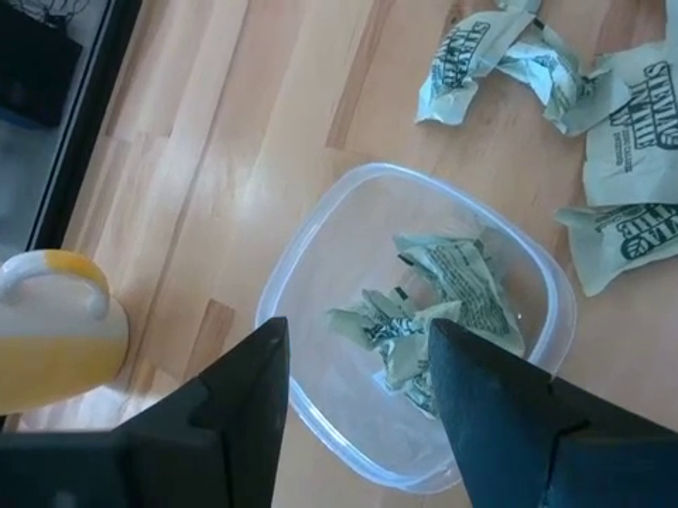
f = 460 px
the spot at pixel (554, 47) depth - 16.6 cm
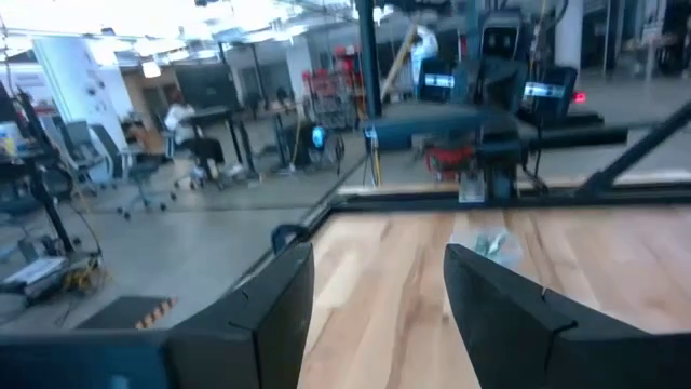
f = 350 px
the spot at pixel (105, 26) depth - 367.8 cm
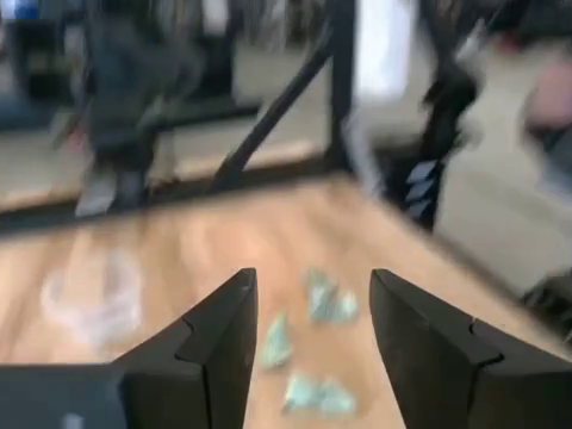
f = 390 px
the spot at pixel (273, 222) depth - 53.9 cm
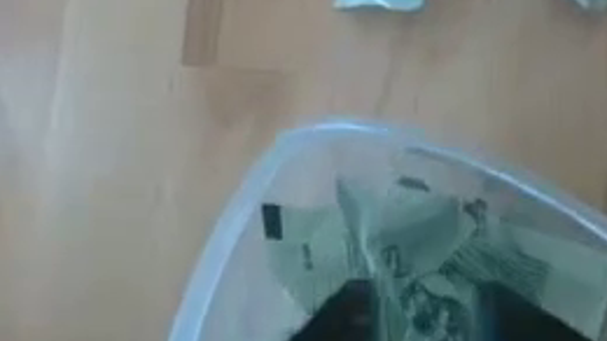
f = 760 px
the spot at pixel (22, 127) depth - 24.0 cm
